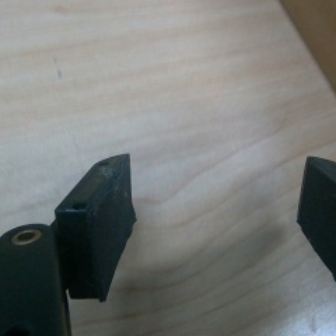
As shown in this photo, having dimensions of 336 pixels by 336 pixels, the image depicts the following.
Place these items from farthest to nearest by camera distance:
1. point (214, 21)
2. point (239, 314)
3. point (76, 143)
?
point (214, 21) → point (76, 143) → point (239, 314)

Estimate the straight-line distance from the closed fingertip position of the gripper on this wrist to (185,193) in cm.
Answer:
1.3

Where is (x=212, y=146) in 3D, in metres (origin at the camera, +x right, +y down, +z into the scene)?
(0.018, -0.009, 0.123)

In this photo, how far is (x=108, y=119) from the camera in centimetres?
12.9

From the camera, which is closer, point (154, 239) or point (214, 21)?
point (154, 239)

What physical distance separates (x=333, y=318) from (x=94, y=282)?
8.1 centimetres

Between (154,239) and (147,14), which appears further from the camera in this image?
(147,14)

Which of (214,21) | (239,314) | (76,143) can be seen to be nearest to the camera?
(239,314)

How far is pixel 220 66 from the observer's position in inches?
5.48

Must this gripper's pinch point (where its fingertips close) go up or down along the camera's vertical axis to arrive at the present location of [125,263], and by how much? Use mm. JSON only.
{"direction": "down", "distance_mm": 27}

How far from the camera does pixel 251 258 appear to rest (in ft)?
0.349

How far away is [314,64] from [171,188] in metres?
0.092

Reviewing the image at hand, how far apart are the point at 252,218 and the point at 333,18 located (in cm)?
9.3

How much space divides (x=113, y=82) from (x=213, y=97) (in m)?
0.045

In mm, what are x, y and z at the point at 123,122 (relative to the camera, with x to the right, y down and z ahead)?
(-18, -19, 128)

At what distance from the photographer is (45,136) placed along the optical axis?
0.126m

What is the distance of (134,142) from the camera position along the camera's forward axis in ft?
0.408

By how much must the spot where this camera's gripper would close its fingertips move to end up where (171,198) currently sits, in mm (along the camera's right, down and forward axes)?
(-17, 5, 4)

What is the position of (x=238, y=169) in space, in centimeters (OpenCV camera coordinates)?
(2.8, 0.1, 11.9)

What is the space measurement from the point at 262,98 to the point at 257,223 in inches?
2.22

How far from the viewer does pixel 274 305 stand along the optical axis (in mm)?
100

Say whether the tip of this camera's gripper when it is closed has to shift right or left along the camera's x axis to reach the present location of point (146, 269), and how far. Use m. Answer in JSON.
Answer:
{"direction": "left", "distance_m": 0.025}

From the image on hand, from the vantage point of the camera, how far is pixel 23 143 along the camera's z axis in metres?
0.125

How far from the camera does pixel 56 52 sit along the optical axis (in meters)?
0.143

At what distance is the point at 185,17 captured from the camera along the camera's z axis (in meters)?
0.151

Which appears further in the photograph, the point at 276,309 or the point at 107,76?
the point at 107,76

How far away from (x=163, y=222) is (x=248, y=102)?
0.211ft
